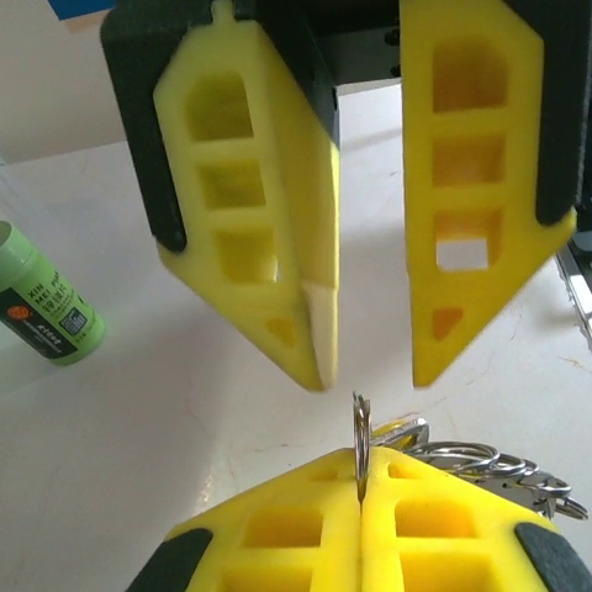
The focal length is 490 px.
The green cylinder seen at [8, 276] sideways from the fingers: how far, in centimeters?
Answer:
23.1 cm left
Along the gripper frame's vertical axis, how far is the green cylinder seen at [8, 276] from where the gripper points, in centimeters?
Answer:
5.3 cm down
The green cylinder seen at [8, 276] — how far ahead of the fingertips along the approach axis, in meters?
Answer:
0.217 m
